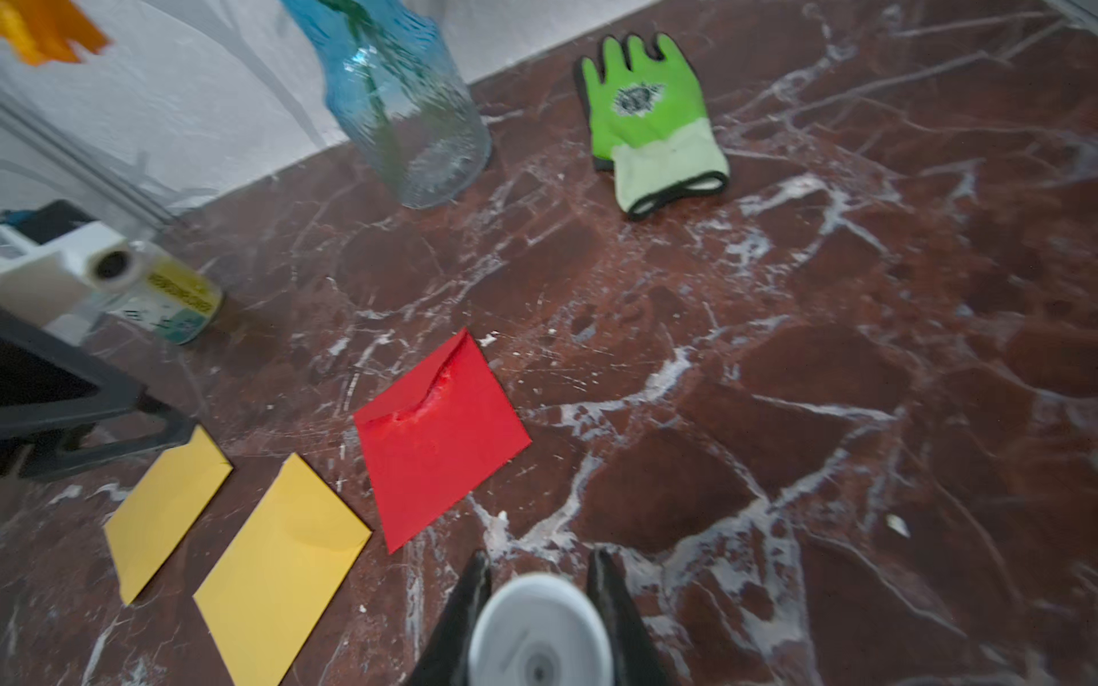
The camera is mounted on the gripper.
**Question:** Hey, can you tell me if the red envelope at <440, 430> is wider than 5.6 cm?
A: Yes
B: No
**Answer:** A: Yes

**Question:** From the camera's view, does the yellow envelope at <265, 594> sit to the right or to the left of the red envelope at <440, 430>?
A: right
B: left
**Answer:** B: left

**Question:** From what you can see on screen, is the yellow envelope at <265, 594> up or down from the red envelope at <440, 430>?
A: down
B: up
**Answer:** A: down

